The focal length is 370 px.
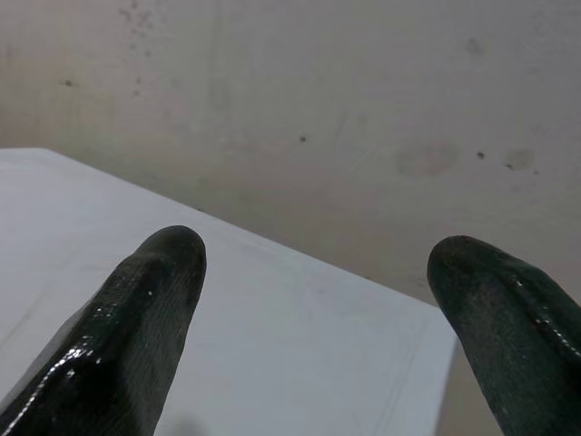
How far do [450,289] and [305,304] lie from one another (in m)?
0.262

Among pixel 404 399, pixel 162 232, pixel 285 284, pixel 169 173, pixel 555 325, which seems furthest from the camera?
pixel 169 173

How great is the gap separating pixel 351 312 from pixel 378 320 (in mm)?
25

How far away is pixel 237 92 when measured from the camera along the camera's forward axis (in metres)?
0.582

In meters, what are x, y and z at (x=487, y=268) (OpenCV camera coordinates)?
(0.041, 0.011, 0.078)

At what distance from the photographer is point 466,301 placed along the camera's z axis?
0.278 ft

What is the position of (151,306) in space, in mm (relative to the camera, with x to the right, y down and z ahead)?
(-26, 16, 65)

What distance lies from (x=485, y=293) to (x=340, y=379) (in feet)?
0.696

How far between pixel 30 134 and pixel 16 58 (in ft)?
0.558

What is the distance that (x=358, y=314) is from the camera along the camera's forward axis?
0.346 meters

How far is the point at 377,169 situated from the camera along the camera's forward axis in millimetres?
497

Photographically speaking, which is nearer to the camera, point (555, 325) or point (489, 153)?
point (555, 325)

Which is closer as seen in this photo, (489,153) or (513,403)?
(513,403)

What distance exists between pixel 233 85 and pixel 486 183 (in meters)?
0.394

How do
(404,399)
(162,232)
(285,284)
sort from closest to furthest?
(162,232)
(404,399)
(285,284)

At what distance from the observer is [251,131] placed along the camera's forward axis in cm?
58.5

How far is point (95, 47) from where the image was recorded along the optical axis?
76.6 centimetres

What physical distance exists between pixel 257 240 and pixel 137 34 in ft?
1.747

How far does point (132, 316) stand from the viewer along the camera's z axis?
6.1 cm

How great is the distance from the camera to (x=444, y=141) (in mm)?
450

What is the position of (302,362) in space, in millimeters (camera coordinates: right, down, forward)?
(6, 109, 272)

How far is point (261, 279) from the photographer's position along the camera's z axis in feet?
1.222

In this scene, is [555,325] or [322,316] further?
[322,316]
